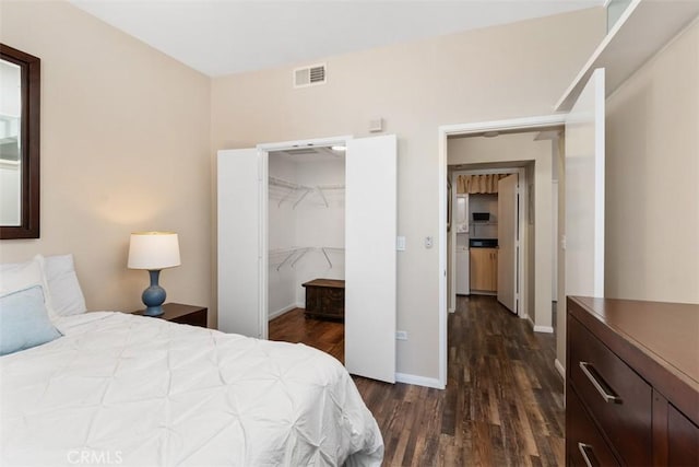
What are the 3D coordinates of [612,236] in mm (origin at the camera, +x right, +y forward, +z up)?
(1673, 2062, -21)

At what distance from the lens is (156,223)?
2867 mm

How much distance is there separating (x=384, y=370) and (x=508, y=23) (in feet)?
9.38

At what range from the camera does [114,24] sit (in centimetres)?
249

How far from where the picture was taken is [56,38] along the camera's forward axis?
215 cm

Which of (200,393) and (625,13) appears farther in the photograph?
(625,13)

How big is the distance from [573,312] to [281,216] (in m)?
4.04

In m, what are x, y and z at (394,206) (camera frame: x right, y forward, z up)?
(0.37, 2.63, 0.22)

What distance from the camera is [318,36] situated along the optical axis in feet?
8.68

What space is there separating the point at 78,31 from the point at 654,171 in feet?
12.0

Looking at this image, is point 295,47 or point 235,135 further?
point 235,135

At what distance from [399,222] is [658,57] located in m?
1.76

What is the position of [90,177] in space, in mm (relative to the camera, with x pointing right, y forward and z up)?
(-1882, 2350, 404)

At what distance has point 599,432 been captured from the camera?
0.98 m

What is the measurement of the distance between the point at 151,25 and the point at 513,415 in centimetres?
390

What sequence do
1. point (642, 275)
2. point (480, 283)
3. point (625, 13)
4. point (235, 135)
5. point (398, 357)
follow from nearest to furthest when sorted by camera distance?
point (625, 13) → point (642, 275) → point (398, 357) → point (235, 135) → point (480, 283)

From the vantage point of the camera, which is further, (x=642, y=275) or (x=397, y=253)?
(x=397, y=253)

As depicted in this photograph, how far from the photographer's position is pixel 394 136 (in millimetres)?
2604

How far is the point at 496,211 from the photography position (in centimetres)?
648

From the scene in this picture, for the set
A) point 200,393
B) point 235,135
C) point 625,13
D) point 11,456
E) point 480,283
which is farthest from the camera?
point 480,283

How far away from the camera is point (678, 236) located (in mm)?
1416

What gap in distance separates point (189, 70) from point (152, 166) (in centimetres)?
108

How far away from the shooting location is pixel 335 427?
1.31 m
